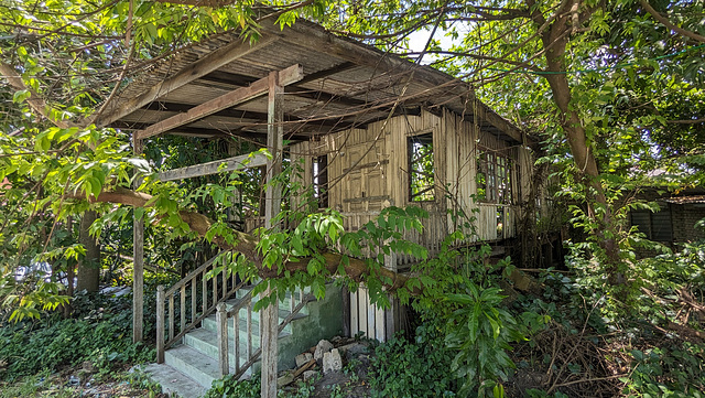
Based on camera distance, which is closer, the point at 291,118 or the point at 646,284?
the point at 646,284

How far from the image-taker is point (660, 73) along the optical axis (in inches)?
152

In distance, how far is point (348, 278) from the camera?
3.61m

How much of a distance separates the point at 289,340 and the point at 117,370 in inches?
104

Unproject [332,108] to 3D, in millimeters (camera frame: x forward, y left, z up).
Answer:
(5508, 314, 1391)

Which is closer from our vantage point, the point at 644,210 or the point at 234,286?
the point at 234,286

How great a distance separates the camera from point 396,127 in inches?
259

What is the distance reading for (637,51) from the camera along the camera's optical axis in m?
3.88

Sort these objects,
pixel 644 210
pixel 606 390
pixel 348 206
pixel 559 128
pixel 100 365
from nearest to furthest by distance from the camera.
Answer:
pixel 606 390
pixel 559 128
pixel 100 365
pixel 348 206
pixel 644 210

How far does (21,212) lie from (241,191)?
3.96 m

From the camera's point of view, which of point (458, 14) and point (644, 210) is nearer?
point (458, 14)

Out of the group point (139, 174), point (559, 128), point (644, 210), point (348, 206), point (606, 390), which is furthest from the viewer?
point (644, 210)

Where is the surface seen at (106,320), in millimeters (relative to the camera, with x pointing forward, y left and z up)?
(6629, 4563, -2246)

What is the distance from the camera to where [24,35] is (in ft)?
11.1

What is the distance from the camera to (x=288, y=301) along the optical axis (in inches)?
216

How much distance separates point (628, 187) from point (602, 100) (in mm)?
1281

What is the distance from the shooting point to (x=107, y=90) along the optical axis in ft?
18.9

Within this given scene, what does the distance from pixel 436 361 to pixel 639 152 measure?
176 inches

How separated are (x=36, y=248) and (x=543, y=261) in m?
9.40

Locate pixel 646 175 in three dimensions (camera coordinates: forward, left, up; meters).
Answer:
(4.55, -3.73, 0.29)

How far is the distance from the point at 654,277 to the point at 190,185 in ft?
24.6

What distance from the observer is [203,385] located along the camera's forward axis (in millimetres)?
4562

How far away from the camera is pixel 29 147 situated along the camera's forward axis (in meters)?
2.93
